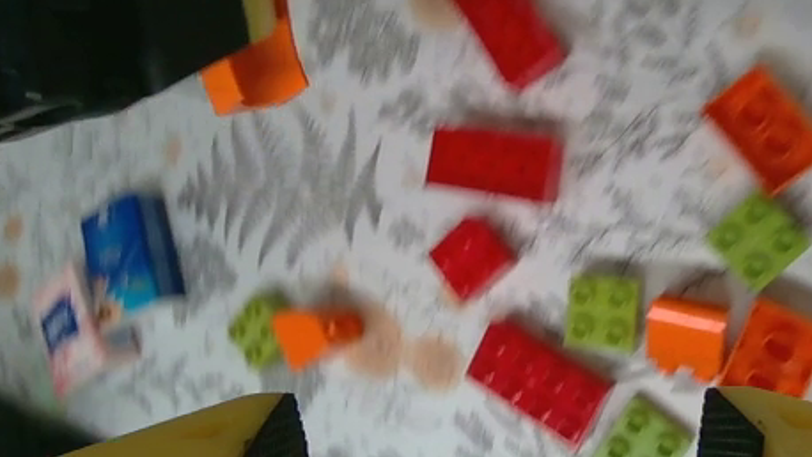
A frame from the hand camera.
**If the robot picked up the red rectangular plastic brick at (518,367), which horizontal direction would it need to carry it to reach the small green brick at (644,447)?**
right

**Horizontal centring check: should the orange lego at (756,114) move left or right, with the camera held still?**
left

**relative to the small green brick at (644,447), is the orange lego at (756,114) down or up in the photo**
up

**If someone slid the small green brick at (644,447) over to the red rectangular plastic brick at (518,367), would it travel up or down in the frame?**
up

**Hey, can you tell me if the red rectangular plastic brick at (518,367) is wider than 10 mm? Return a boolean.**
true

